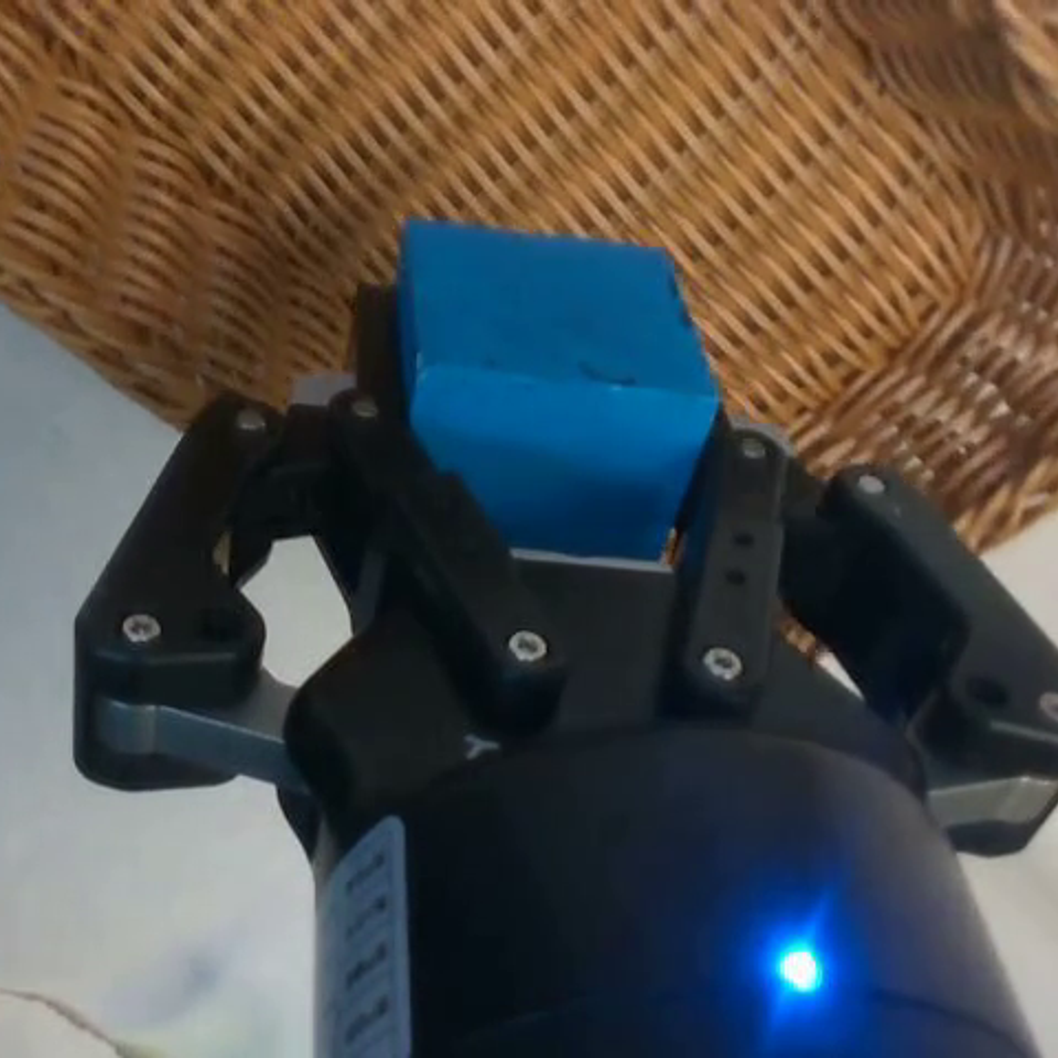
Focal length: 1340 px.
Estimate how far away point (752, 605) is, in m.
0.14
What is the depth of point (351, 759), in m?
0.13
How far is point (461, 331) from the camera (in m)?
0.18
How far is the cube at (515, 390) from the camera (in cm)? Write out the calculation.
Physical span ≈ 4.2 cm
Edge pixels: (406, 379), (715, 412)
Span in the image = √((715 - 406)² + (412 - 379)²) = 311 px
Depth = focal length × physical span / span in the image = 1340 × 4.2 / 311 = 18.1 cm
